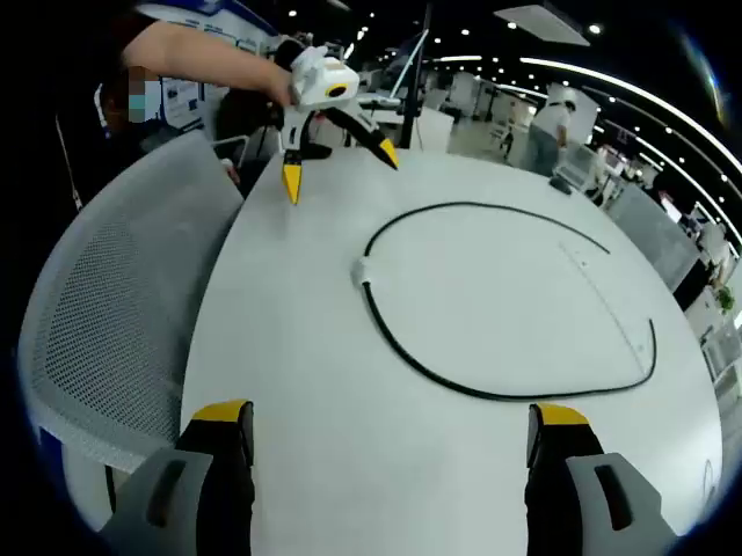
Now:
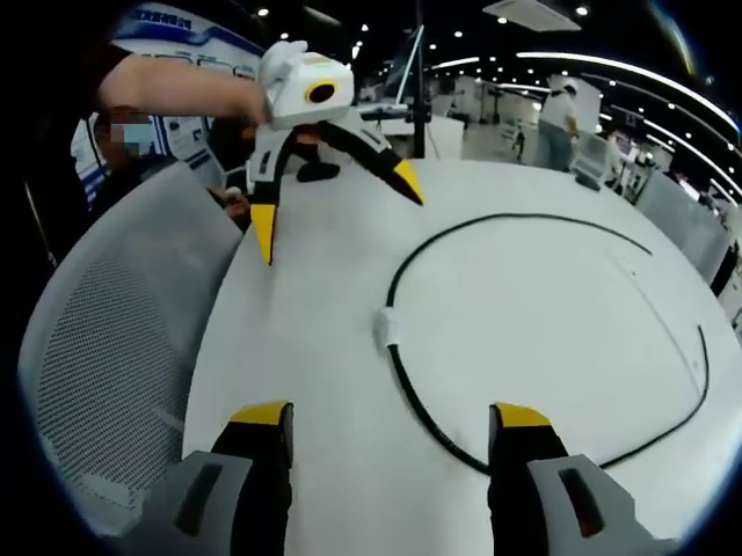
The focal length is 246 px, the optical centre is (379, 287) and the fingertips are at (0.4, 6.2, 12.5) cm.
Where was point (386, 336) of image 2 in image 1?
[361, 276]
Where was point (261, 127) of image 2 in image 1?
[287, 108]
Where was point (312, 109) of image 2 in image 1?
[328, 100]
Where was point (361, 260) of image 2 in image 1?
[345, 221]
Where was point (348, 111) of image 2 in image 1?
[351, 101]
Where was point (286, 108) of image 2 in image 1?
[311, 99]
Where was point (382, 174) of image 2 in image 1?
[369, 147]
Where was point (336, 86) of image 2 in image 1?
[347, 87]
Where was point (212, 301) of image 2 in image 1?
[214, 260]
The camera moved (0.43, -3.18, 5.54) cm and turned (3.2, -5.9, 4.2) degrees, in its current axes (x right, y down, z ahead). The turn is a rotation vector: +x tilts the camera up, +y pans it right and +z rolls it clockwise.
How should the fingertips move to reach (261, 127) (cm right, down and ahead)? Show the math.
Same point in image 1: (287, 108)
Lens distortion: too large to triangulate
Depth by eye: about 17.6 cm
Right of the camera: about -11.2 cm
Down from the camera: about -15.0 cm
Offset = (right, down, depth) - fingertips = (-11.2, -15.0, 17.6) - (0.4, 6.2, 12.5) = (-11.6, -21.2, 5.1) cm
Between the fingers? no
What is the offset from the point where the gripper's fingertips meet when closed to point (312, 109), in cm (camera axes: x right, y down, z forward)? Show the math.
Same point in image 1: (328, 100)
Lens distortion: too large to triangulate
Depth by eye: about 16.8 cm
Right of the camera: about -5.9 cm
Down from the camera: about -15.6 cm
Offset = (right, down, depth) - fingertips = (-5.9, -15.6, 16.8) - (0.4, 6.2, 12.5) = (-6.3, -21.8, 4.3) cm
Between the fingers? no
